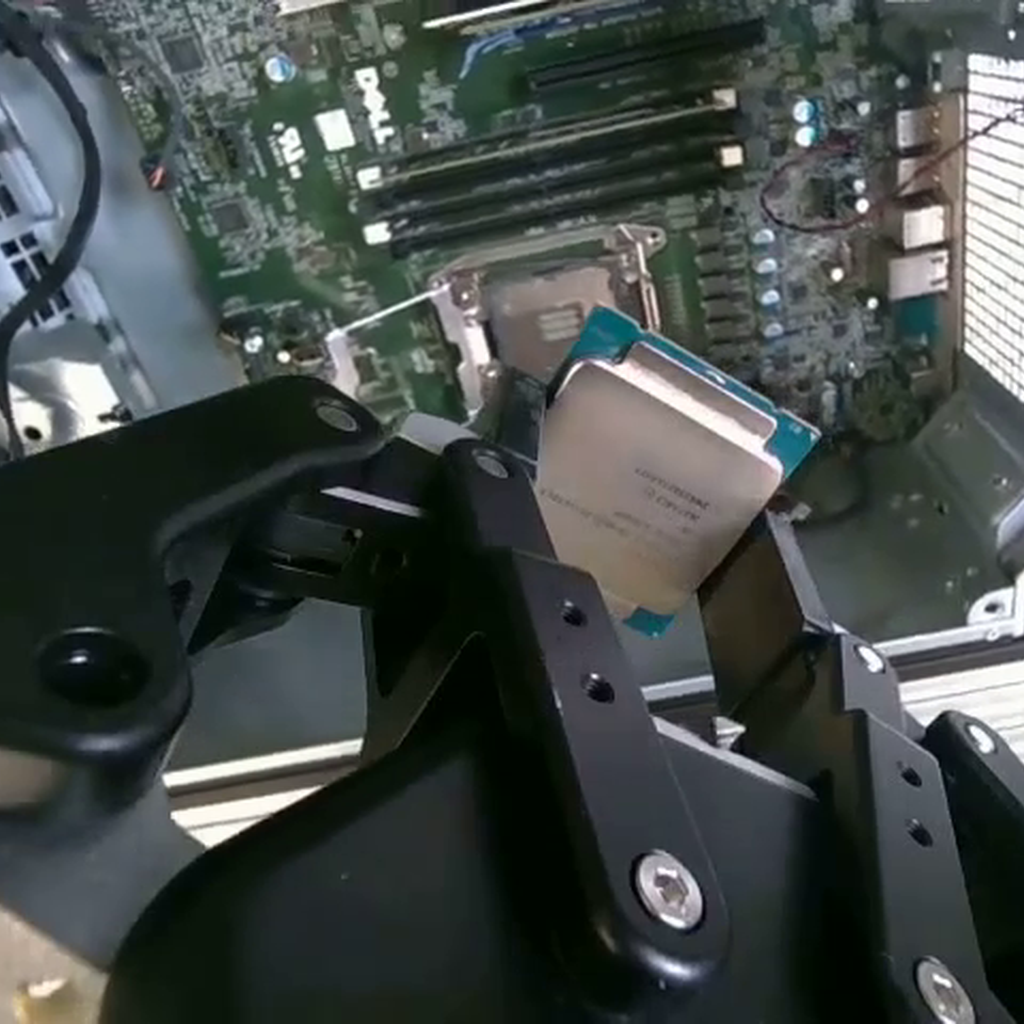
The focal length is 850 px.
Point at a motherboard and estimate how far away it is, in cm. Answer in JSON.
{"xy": [412, 186], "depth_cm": 33.7}
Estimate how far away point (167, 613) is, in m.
0.067
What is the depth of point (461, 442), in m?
0.114
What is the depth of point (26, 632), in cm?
6.0
